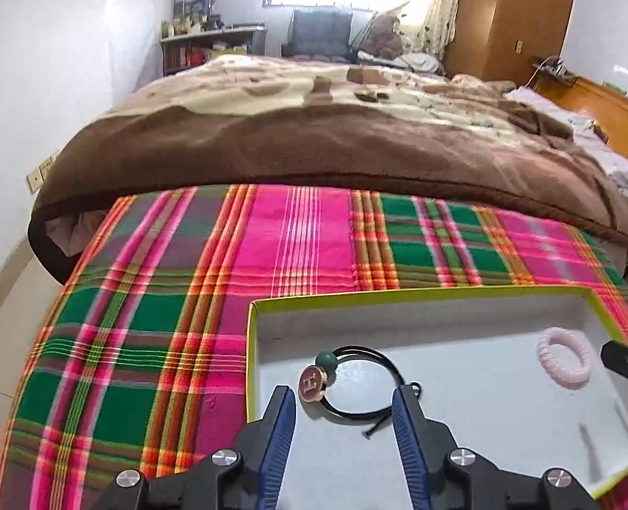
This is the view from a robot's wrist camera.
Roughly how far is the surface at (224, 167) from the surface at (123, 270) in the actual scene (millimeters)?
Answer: Around 387 mm.
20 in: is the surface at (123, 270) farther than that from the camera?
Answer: Nope.
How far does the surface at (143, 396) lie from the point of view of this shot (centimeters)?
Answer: Around 16.4 cm.
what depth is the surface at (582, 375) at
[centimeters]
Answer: Around 17.4 cm.
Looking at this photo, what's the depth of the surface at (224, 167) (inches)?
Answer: Around 23.1 in.
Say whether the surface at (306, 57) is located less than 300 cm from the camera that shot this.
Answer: Yep.
